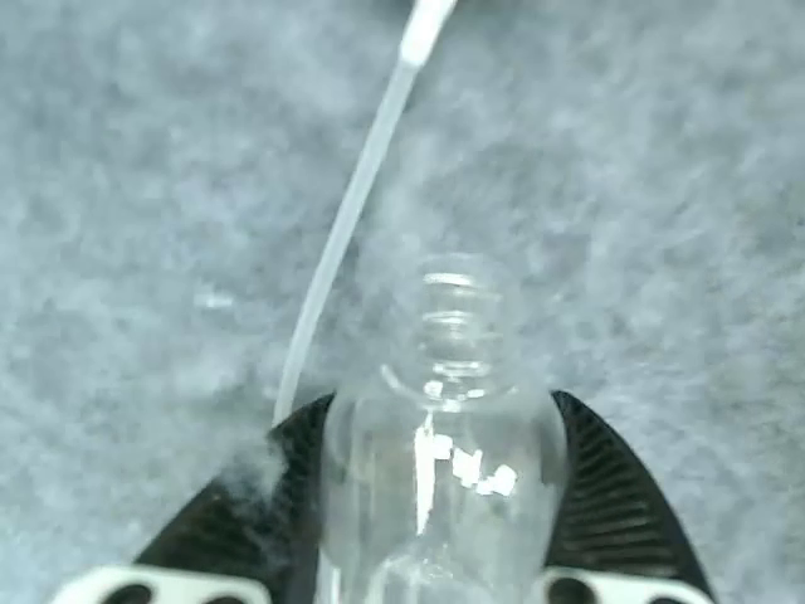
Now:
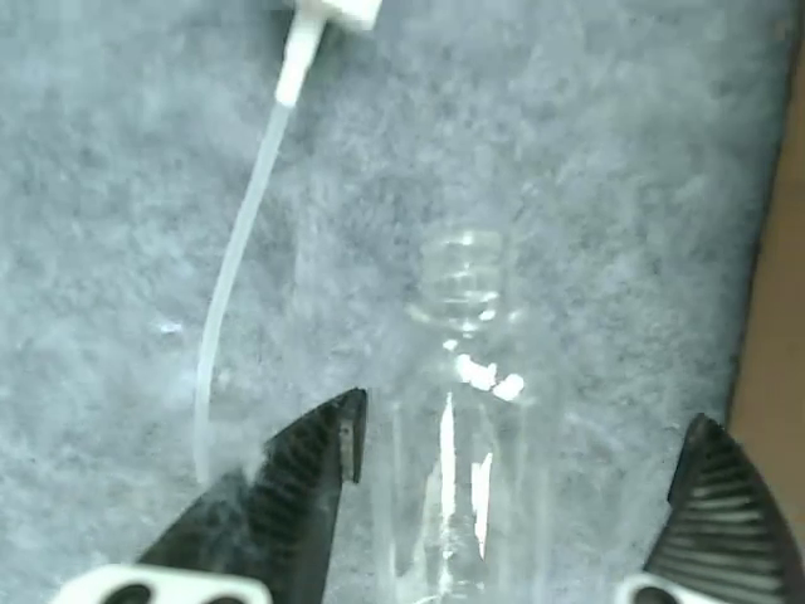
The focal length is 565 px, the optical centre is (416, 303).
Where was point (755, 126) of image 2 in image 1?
out of view
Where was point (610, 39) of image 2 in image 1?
out of view
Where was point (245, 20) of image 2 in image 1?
out of view
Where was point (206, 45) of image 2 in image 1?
out of view
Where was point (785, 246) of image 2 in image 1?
out of view
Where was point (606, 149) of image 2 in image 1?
out of view
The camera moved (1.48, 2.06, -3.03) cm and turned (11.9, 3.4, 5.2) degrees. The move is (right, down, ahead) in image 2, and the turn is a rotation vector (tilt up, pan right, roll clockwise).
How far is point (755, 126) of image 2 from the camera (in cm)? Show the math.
Same point in image 1: out of view, so can't triangulate
Estimated depth: about 12.5 cm
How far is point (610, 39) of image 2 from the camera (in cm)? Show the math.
Same point in image 1: out of view, so can't triangulate
Estimated depth: about 11.8 cm
